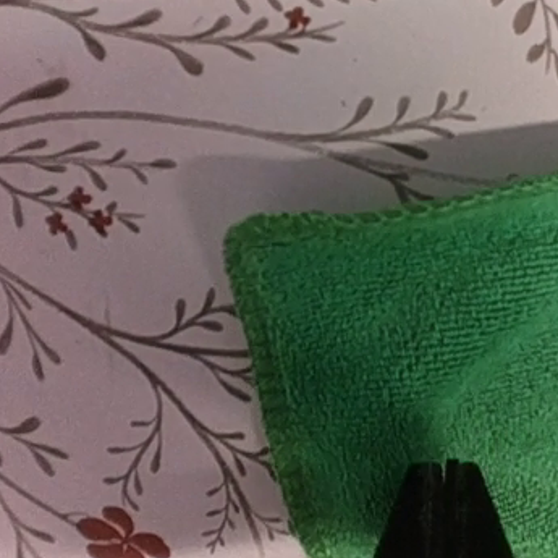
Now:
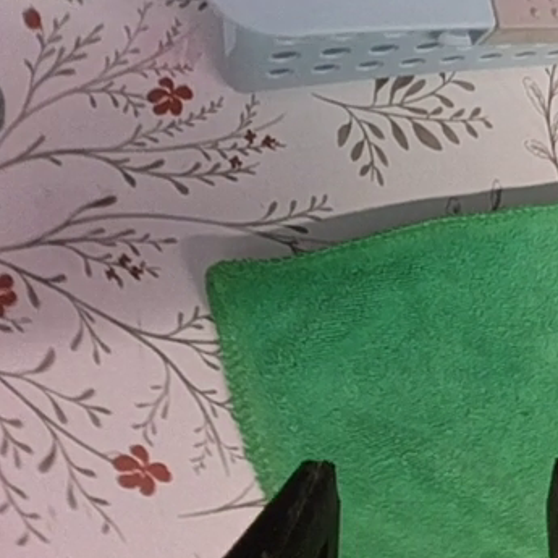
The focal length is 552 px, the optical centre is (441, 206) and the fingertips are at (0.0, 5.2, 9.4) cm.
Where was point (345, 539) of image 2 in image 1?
out of view
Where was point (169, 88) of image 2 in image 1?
out of view
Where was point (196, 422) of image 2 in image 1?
[209, 481]
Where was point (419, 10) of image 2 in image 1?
out of view
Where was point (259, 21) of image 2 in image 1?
out of view
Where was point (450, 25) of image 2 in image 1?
out of view
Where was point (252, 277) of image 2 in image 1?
[318, 245]
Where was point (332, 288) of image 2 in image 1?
[467, 268]
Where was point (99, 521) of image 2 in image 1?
out of view
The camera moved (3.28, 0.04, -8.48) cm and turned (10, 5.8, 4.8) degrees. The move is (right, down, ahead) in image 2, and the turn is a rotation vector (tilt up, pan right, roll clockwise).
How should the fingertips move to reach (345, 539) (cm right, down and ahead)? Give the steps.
Match in image 1: out of view, so can't triangulate
Depth ≈ 16.9 cm
Right of the camera ≈ -3.4 cm
Down from the camera ≈ 11.8 cm
From the fingertips = (right, down, depth) - fingertips = (-3.4, 11.8, 16.9) - (0.0, 5.2, 9.4) = (-3.4, 6.6, 7.5) cm
Between the fingers? no
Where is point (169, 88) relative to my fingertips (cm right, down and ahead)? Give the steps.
Match in image 1: out of view, so can't triangulate
Depth ≈ 17.0 cm
Right of the camera ≈ -9.3 cm
Down from the camera ≈ -4.0 cm
From the fingertips = (right, down, depth) - fingertips = (-9.3, -4.0, 17.0) - (0.0, 5.2, 9.4) = (-9.3, -9.2, 7.6) cm
Between the fingers? no
